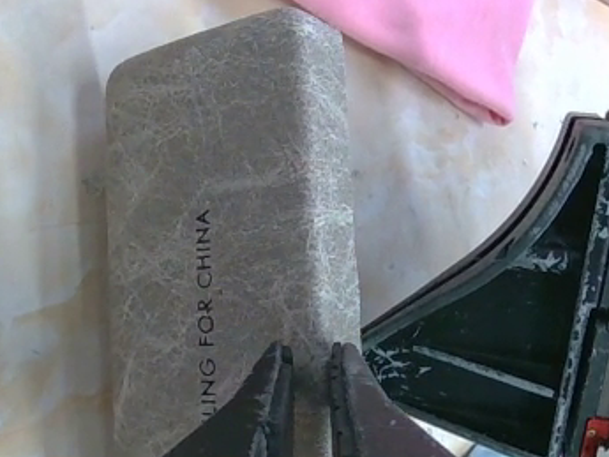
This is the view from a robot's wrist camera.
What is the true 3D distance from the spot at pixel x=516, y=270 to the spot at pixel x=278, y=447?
4.6 inches
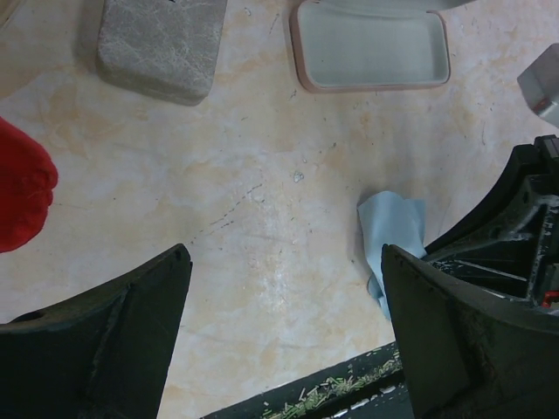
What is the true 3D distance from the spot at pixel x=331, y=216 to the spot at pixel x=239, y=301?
4.0 inches
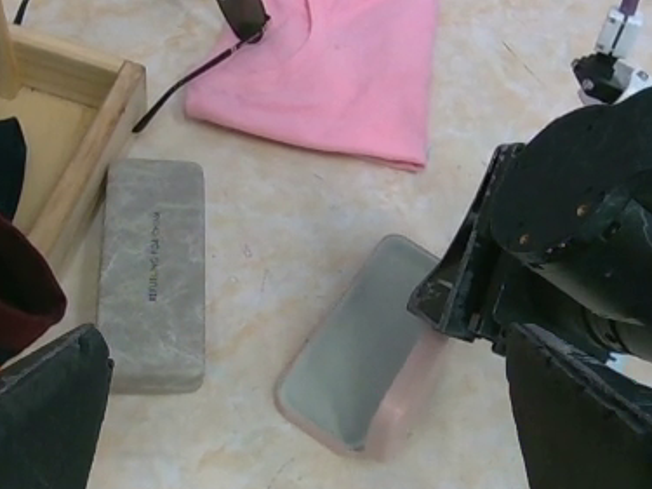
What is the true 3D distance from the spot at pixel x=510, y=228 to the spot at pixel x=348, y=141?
12.8 inches
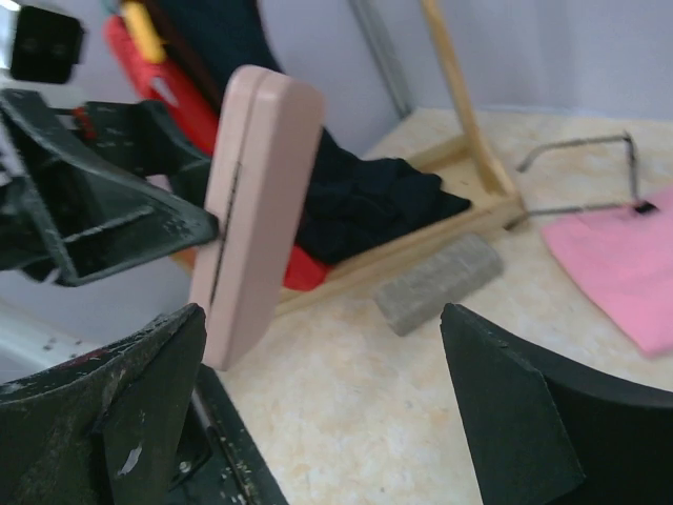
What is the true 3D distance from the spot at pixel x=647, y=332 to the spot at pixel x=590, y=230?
5.8 inches
